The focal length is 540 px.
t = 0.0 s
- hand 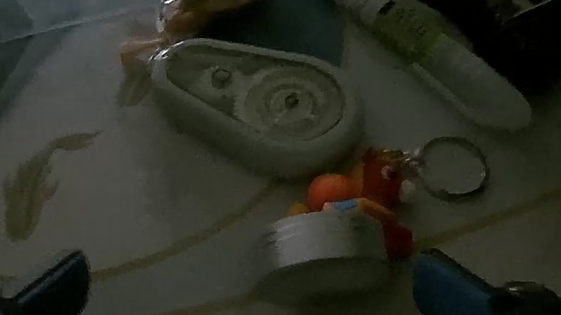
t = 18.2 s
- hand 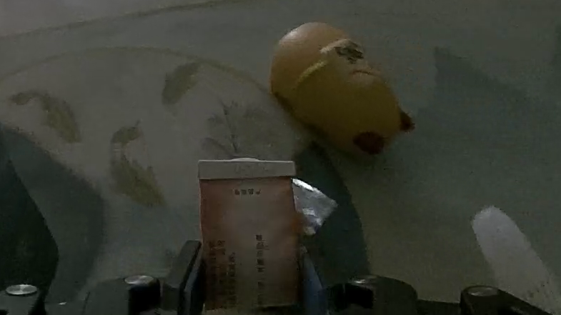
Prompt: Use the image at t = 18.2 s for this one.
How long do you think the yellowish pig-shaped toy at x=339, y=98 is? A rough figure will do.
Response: 8cm

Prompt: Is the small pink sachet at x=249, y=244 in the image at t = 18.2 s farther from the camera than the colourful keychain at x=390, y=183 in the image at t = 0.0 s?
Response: nope

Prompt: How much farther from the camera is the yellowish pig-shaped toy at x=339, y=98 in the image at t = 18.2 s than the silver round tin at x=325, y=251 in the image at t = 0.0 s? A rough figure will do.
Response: 11cm

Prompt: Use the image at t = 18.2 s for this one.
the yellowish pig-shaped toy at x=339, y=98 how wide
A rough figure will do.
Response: 5cm

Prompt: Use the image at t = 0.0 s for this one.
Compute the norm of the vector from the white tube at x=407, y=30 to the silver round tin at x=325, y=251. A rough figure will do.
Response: 12cm

